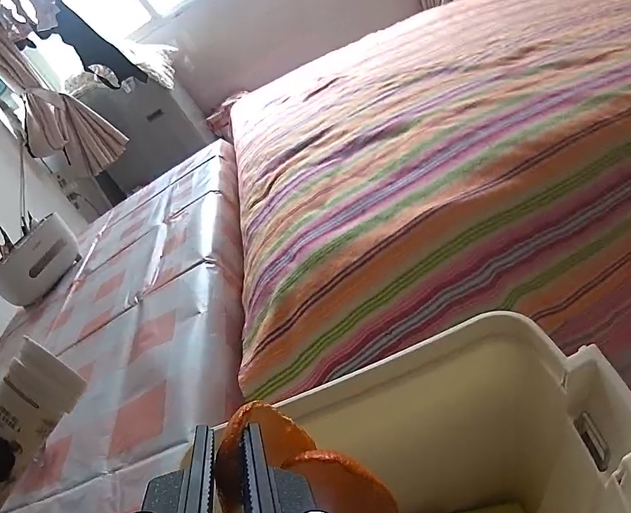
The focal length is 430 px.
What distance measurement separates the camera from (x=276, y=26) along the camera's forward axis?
2434mm

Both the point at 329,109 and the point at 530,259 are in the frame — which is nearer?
the point at 530,259

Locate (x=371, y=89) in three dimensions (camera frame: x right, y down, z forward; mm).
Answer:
(103, -281, 689)

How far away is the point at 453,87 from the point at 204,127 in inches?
78.52

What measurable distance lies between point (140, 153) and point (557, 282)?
7.043ft

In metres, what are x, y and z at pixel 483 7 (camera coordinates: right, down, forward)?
(0.524, -0.737, 1.043)

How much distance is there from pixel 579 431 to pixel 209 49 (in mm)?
2739

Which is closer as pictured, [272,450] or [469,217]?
[272,450]

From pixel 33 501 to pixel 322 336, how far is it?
27.4cm

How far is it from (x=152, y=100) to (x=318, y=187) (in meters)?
1.852

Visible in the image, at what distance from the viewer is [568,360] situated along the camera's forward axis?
0.551ft

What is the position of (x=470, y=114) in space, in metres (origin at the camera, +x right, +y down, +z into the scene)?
(0.166, -0.151, 0.418)

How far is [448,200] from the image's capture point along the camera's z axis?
327 millimetres

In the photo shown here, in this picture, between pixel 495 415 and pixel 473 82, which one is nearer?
pixel 495 415

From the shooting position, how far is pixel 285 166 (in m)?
0.569

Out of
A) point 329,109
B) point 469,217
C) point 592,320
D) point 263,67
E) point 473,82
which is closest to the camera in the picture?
point 469,217

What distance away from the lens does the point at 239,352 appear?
37.4cm

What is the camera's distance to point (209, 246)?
19.88 inches

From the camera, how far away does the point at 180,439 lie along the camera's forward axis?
0.809 ft

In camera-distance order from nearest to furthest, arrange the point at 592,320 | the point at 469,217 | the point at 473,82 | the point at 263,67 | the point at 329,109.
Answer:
the point at 469,217
the point at 592,320
the point at 473,82
the point at 329,109
the point at 263,67

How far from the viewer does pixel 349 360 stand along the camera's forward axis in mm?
322

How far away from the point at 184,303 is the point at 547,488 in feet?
1.139

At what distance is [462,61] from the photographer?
615 mm
